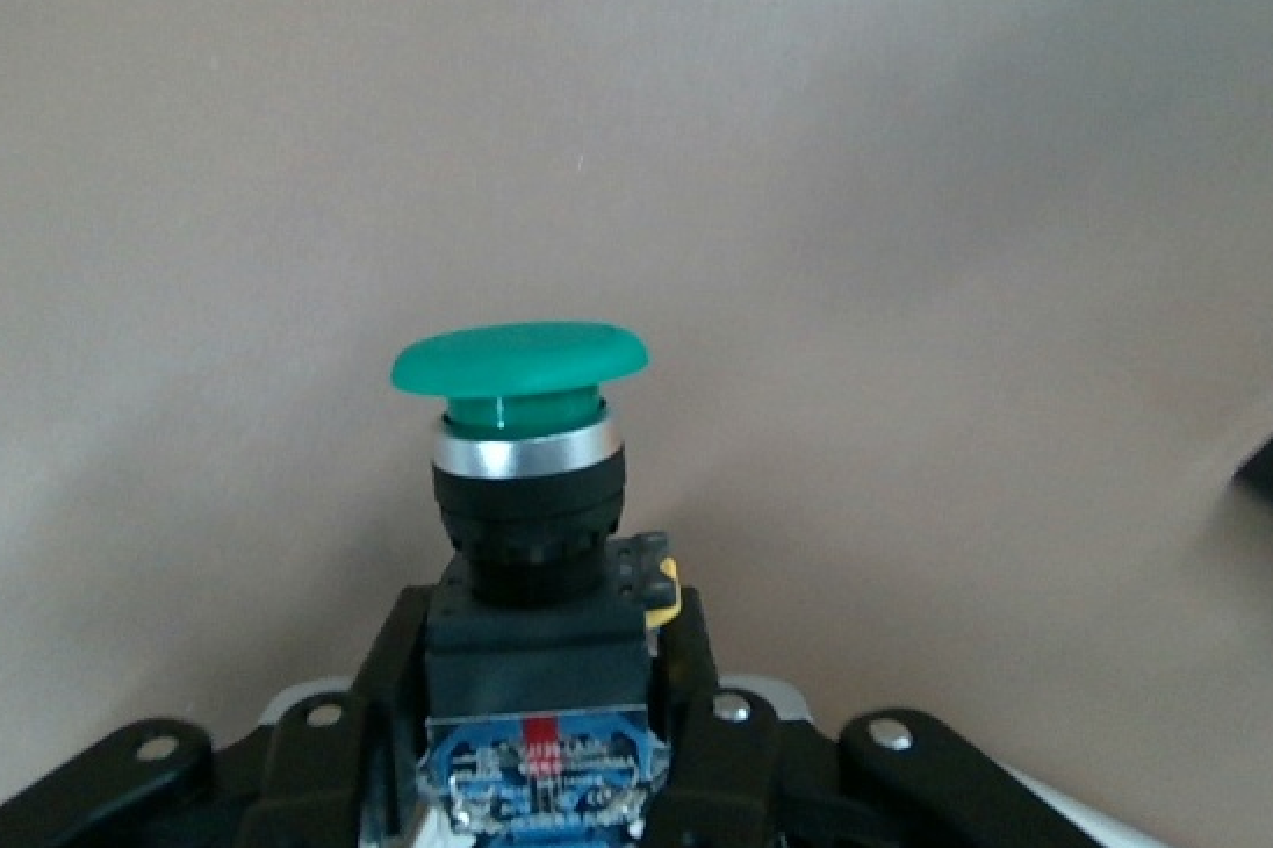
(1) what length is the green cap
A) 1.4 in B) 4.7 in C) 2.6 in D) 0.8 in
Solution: A)
